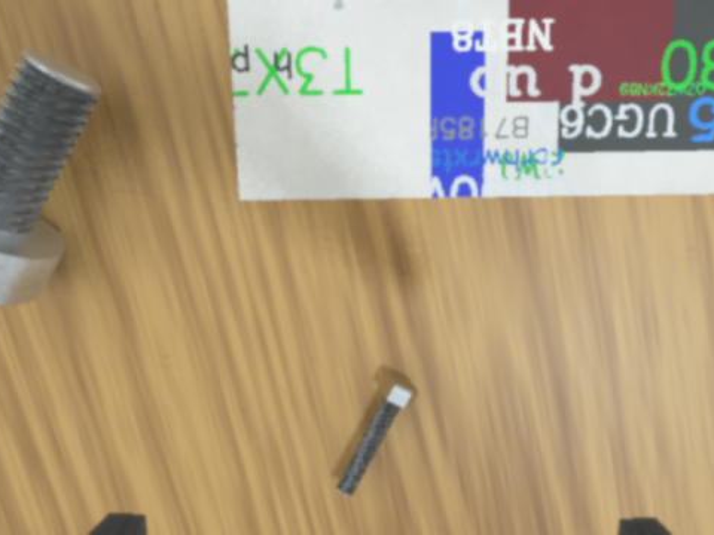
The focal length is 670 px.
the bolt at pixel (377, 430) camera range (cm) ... 19.7
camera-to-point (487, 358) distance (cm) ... 19.9
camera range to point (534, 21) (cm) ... 17.8
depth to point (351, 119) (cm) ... 18.6
